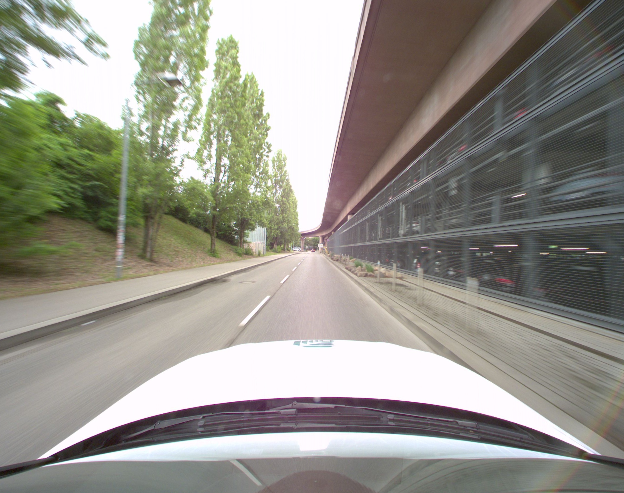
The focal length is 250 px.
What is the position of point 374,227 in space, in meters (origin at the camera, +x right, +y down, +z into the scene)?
(5.39, -1.65, 21.67)

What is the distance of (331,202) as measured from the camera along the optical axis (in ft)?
161

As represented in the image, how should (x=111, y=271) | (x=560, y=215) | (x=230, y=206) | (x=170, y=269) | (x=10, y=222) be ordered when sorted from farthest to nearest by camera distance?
(x=230, y=206) > (x=170, y=269) > (x=111, y=271) > (x=10, y=222) > (x=560, y=215)

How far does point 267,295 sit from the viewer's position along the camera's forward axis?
8.21 metres

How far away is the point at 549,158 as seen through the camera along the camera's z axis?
5.40 m

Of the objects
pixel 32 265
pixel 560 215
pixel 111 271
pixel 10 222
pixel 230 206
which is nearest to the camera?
pixel 560 215

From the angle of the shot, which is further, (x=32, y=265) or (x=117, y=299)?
(x=32, y=265)

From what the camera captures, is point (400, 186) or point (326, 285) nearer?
point (326, 285)

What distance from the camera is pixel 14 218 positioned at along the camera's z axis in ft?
25.1

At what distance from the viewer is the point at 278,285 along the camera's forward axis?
34.4 ft

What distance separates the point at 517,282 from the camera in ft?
20.1

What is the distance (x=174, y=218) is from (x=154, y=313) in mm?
27326

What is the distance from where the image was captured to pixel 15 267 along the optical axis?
341 inches

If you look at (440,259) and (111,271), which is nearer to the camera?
(440,259)

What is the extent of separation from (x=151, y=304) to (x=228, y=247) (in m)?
28.7

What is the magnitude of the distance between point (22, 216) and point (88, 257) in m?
3.23

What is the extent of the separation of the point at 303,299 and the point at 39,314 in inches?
229

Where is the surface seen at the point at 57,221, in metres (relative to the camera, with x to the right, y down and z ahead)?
(-13.37, -1.31, 13.01)

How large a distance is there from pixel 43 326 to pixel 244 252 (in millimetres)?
31535

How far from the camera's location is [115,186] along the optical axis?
1569 cm

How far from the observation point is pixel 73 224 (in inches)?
539

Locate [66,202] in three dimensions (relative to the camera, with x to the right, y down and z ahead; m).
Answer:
(-11.03, -1.95, 11.15)

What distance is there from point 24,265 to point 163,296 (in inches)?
240
